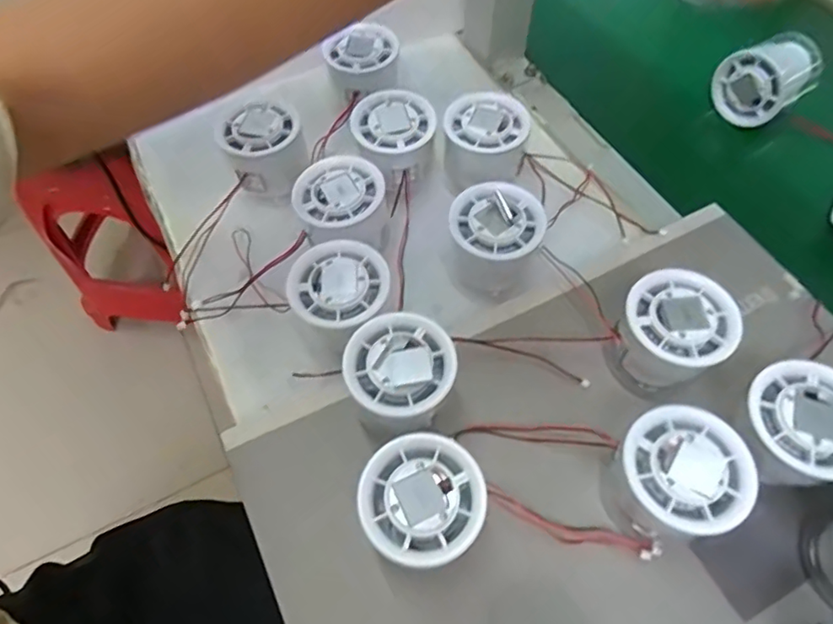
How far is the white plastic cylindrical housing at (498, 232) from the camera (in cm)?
35.5
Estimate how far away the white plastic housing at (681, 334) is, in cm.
31.8
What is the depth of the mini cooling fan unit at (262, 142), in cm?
39.3
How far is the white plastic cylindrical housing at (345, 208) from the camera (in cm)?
36.6
